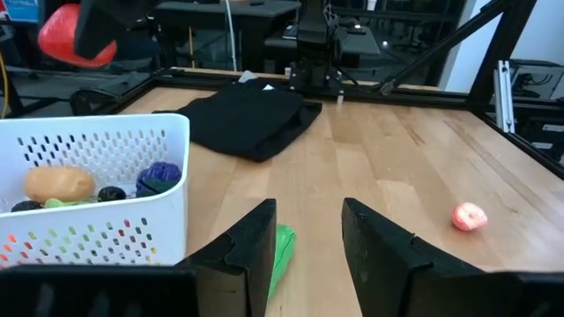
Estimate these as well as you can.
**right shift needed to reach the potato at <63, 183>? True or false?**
false

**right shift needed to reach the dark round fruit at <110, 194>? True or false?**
false

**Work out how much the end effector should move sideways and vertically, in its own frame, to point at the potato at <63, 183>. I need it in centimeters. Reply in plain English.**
To line the gripper up with the potato at <63, 183> in its own frame, it should move 22.7 cm left and 5.9 cm down.

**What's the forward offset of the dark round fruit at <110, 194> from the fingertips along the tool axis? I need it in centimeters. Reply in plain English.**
Along the gripper's pointing direction, the dark round fruit at <110, 194> lies ahead of the fingertips by 15.6 cm.

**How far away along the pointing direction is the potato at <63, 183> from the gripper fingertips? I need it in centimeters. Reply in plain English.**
The forward offset of the potato at <63, 183> from the gripper's fingertips along the gripper's axis is 15.5 cm.

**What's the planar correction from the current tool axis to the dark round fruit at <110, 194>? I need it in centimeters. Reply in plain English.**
The sideways and vertical offset from the gripper's axis to the dark round fruit at <110, 194> is 18.3 cm left and 7.1 cm down.

